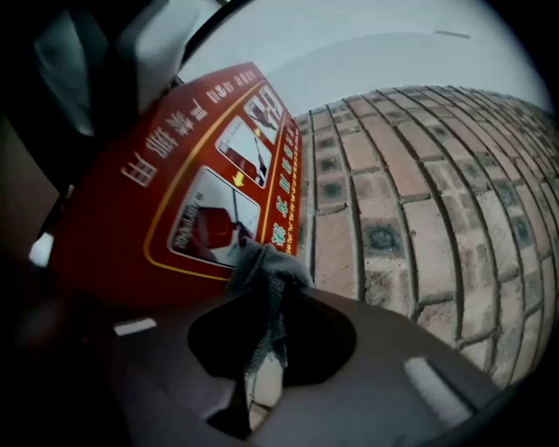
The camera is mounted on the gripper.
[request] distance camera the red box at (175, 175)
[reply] I'd estimate 6.5 cm.
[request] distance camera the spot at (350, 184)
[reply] I'd estimate 18.8 cm.
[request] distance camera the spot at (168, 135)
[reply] I'd estimate 6.0 cm.
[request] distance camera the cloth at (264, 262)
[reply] I'd estimate 11.0 cm.
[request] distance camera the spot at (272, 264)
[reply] I'd estimate 10.7 cm.
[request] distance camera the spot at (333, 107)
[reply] I'd estimate 31.8 cm.
